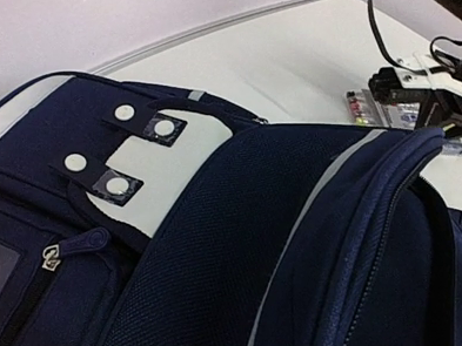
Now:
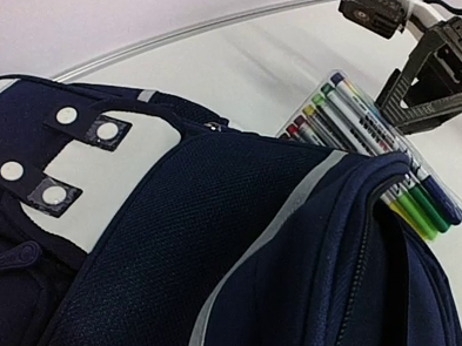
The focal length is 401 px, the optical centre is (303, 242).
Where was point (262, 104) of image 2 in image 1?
hidden
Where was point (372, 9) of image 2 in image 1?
moved
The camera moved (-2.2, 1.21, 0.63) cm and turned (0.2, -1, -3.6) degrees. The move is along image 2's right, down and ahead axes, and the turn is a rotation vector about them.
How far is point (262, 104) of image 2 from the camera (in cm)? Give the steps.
Same point in image 1: hidden, so can't triangulate
Depth by eye ~ 43.0 cm
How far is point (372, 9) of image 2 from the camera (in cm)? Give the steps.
Same point in image 1: it moved, so can't triangulate
Depth by eye ~ 29.2 cm
